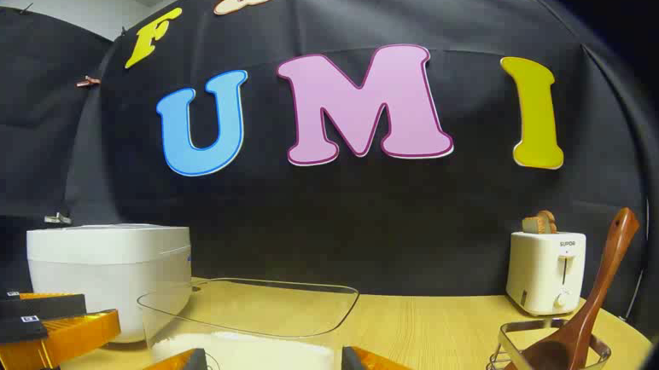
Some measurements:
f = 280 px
- I wonder if point column 243, row 350 is further away from the camera than point column 173, row 246. Answer in JSON.
- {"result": false}
- From where this photo was taken, how far away is point column 411, row 177? (in millimetres) Answer in JSON.
- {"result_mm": 557}
- point column 281, row 356 or point column 122, row 216 nearer to camera
Answer in JSON.
- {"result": "point column 281, row 356"}
- Distance, point column 122, row 216 to point column 443, row 77? (in millimetres) Answer in JSON.
- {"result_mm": 1019}
- Checking: how far is point column 267, row 36 from my camera right now? (in millimetres) Answer in JSON.
- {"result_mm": 636}
- Give me the depth of point column 443, row 77. (in millimetres) Answer in JSON.
- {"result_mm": 533}
- distance from point column 243, row 350 to point column 173, row 246? (in millimetres) Answer in JSON.
- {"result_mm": 289}
